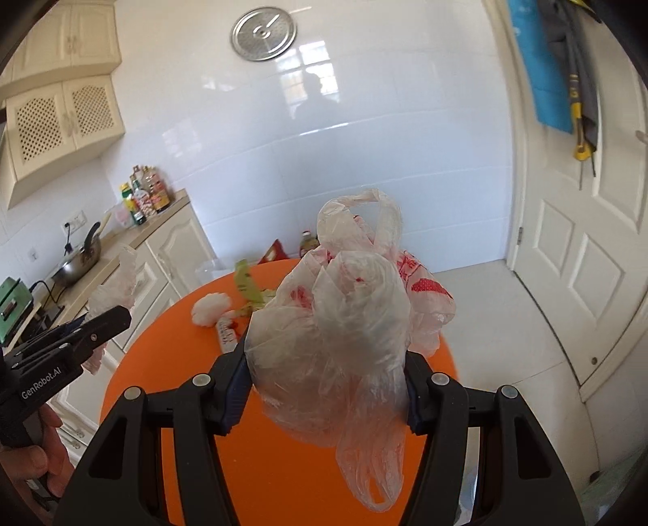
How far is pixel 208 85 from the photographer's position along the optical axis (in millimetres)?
869

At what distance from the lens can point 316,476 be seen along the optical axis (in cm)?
17.7

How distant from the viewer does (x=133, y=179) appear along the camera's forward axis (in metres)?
0.991

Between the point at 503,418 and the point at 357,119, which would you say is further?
the point at 357,119

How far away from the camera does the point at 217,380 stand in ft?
0.251

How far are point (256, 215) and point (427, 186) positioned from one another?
885 millimetres

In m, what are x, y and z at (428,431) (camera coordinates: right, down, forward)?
(0.035, 0.053, 0.061)

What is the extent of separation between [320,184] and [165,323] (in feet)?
3.045

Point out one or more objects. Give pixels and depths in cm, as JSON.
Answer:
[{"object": "bulky crumpled plastic bag", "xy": [340, 324], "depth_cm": 8.4}]

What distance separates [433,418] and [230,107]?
4.122ft

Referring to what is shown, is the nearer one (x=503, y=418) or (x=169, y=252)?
(x=503, y=418)

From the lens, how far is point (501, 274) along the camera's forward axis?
1.211 meters

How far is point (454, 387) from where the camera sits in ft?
0.221

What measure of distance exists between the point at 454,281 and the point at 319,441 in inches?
56.53

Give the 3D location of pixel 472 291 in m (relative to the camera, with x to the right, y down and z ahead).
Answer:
(0.853, 0.138, 1.185)

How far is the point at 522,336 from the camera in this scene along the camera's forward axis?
0.860 metres

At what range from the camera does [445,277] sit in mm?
1333

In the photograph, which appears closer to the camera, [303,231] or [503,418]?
[503,418]
